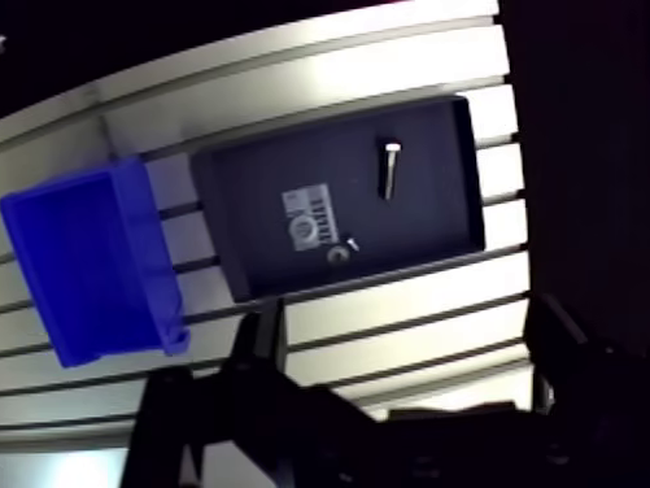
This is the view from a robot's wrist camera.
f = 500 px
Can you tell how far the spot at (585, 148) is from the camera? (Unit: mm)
About 1377 millimeters.
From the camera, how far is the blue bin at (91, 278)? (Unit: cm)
About 41.2 centimeters.
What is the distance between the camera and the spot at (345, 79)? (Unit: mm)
About 366 millimeters from the camera.
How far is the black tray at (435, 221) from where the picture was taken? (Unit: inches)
It's about 15.9 inches away.
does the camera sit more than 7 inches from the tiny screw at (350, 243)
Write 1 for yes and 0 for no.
1
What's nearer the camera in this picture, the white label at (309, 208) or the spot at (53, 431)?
That would be the white label at (309, 208).
